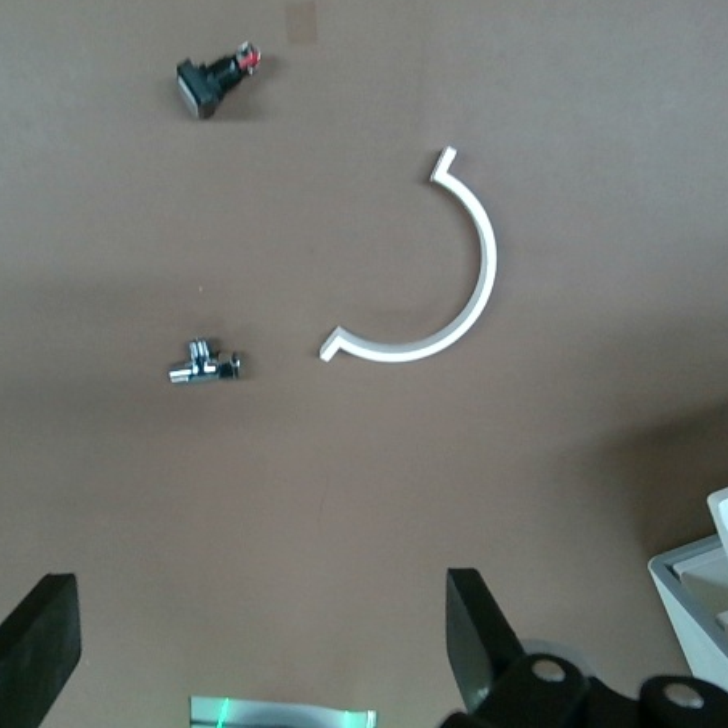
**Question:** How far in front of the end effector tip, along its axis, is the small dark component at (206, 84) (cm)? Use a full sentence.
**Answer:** The small dark component at (206, 84) lies ahead of the gripper tips, along the gripper axis, by 30.4 centimetres.

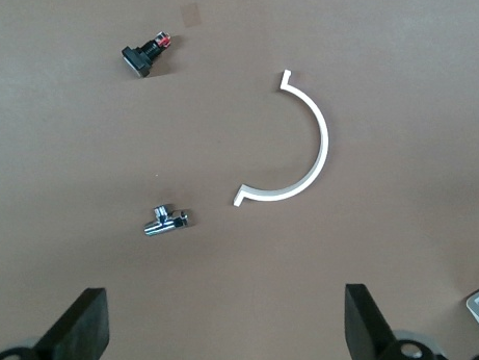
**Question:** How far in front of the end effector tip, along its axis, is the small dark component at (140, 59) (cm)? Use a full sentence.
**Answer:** The small dark component at (140, 59) lies ahead of the gripper tips, along the gripper axis, by 35.1 centimetres.

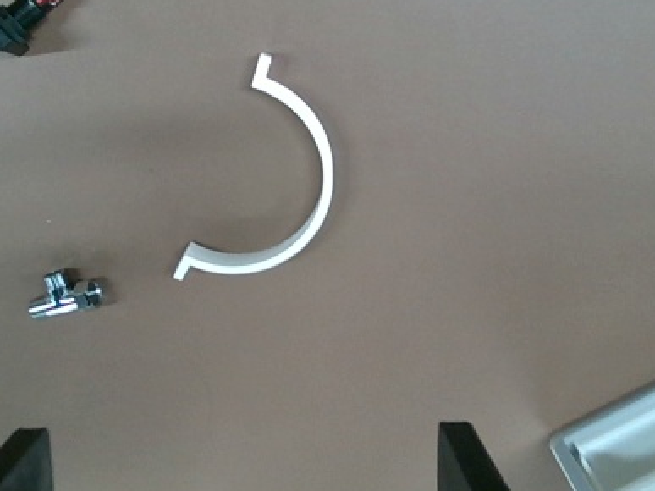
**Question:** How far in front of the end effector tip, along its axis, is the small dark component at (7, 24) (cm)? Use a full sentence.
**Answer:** The small dark component at (7, 24) lies ahead of the gripper tips, along the gripper axis, by 31.6 centimetres.

